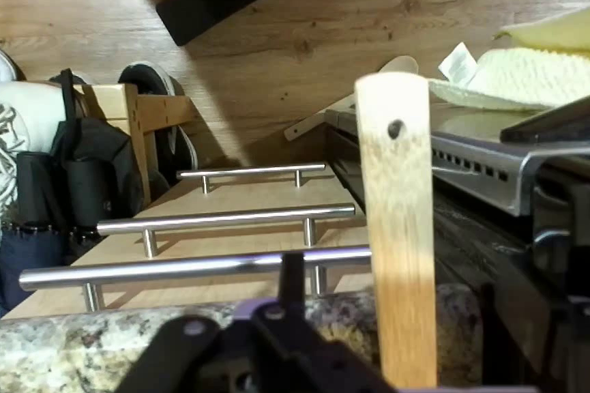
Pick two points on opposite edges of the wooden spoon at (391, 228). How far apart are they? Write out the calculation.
Actual size ≈ 2.4 cm
Opposite edges: (368, 230), (433, 226)
Size in the image = √((433 - 368)² + (230 - 226)²) = 65 px
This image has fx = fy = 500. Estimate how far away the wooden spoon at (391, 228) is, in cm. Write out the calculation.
Distance from the camera = focal length · actual size / size in the image = 500 · 2.4 / 65 = 18.5 cm
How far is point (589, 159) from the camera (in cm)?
16.4
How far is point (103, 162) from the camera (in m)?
0.522
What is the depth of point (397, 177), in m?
0.180
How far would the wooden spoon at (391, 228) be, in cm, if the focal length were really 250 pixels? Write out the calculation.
Distance from the camera = focal length · actual size / size in the image = 250 · 2.4 / 65 = 9.2 cm
